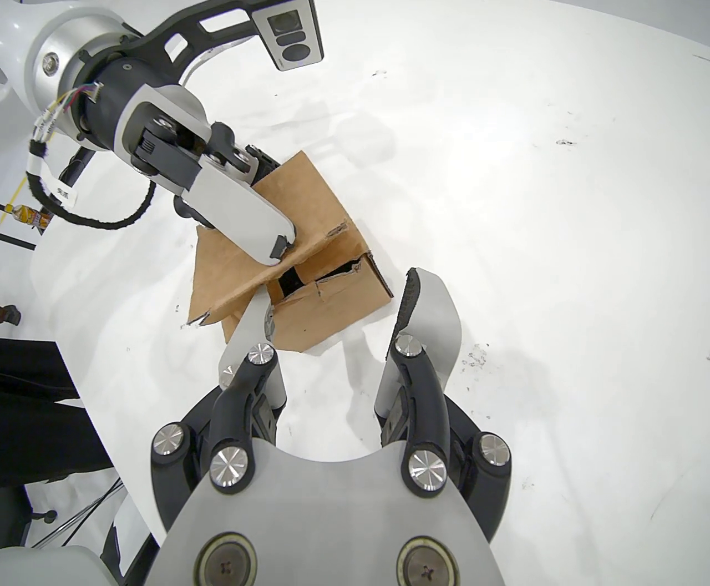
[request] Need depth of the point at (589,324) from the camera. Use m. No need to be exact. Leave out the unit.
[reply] 0.15
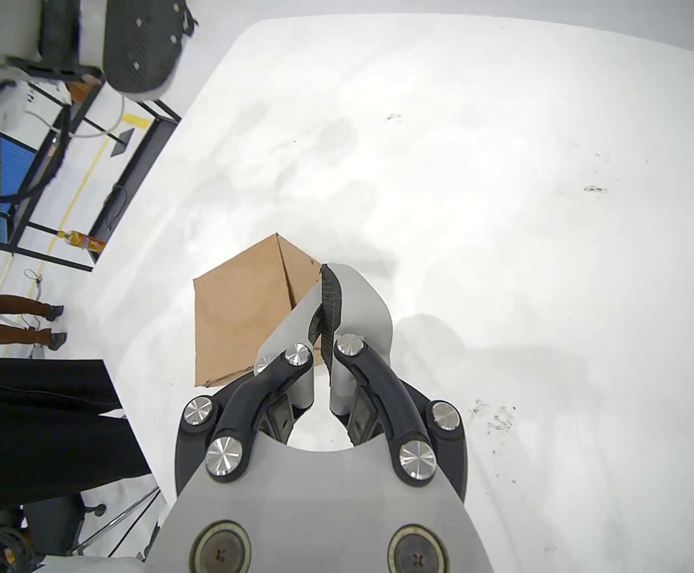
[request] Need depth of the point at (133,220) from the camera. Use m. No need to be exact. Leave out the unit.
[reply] 0.44
